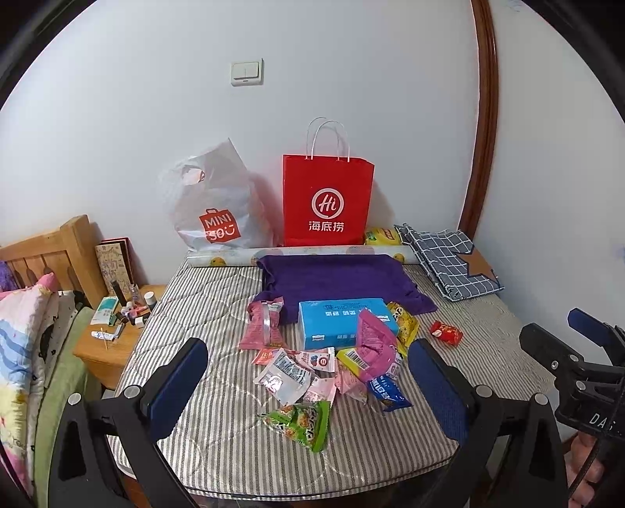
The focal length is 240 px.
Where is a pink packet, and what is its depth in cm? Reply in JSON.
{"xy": [261, 334], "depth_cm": 36.5}
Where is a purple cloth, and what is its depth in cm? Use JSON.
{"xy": [298, 279], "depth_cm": 56.3}
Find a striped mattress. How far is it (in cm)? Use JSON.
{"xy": [222, 454], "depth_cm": 21.9}
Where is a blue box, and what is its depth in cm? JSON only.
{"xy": [326, 323], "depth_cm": 36.1}
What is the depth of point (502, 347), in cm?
37.1
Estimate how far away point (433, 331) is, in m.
0.41
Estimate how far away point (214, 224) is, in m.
0.57
